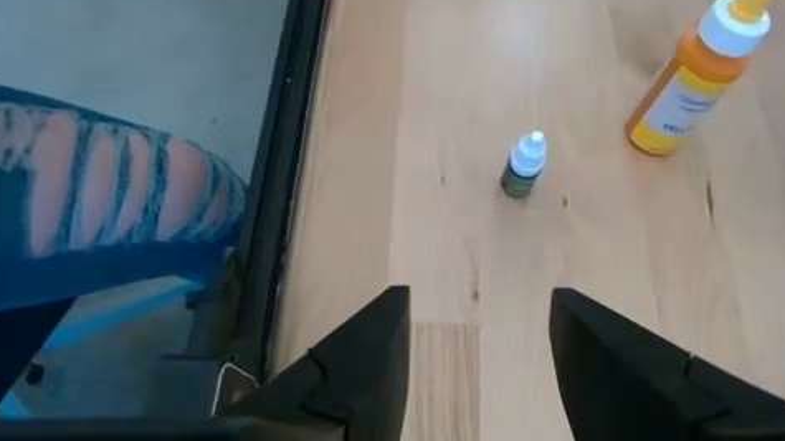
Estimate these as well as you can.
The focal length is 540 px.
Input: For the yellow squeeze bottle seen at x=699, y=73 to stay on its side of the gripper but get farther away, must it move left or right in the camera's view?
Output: Right
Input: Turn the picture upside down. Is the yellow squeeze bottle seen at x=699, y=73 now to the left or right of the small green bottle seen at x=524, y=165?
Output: Left
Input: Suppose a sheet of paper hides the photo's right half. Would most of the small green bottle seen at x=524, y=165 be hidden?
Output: Yes
